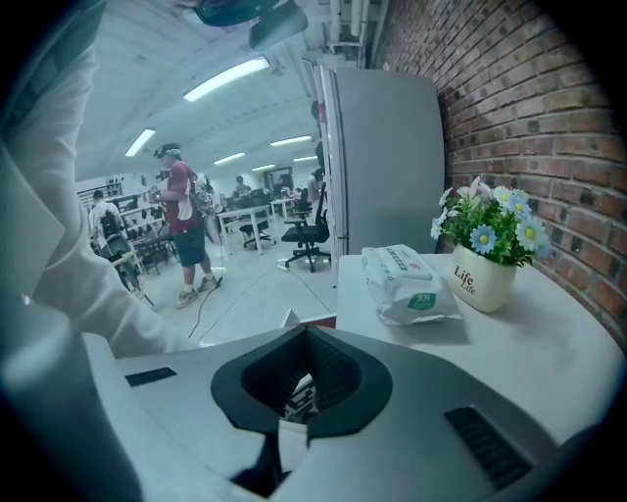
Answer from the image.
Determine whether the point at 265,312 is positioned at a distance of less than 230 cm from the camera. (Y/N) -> Y
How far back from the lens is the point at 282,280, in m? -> 1.652 m
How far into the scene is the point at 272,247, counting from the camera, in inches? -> 104.1 in
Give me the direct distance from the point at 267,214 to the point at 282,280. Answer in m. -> 1.446 m
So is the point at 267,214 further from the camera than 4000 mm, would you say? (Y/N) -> N
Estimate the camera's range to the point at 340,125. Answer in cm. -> 51.3 cm
